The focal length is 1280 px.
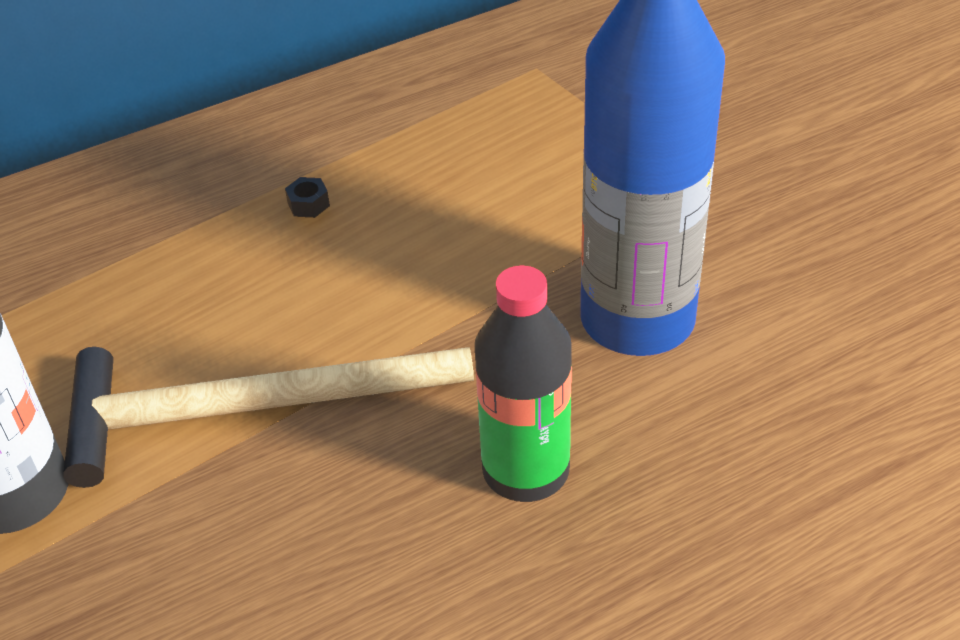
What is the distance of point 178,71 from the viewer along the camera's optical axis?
4.828ft

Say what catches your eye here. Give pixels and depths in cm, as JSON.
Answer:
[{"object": "hammer", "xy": [230, 397], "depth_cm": 90.5}]

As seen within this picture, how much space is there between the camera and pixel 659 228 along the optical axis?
0.857 metres

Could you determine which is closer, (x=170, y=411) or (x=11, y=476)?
(x=11, y=476)

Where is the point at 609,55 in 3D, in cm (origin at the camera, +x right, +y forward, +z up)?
(8.0, 78.9, 16.3)

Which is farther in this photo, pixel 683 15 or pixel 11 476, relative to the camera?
pixel 11 476

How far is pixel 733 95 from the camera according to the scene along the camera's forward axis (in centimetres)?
116.8

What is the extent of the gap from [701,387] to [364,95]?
0.459 metres

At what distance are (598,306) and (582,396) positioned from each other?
2.63 inches

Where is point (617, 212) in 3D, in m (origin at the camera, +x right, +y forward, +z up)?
(0.092, 0.855, 0.072)

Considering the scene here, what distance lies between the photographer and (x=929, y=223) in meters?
1.036

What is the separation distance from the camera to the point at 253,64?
1.516 metres

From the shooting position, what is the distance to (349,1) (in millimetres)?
1529

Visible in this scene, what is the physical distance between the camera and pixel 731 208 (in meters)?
1.058

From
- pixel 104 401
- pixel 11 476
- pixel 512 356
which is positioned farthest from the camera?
pixel 104 401

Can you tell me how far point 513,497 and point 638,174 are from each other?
0.753 ft

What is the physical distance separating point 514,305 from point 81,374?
356 millimetres

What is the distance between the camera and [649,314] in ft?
3.003
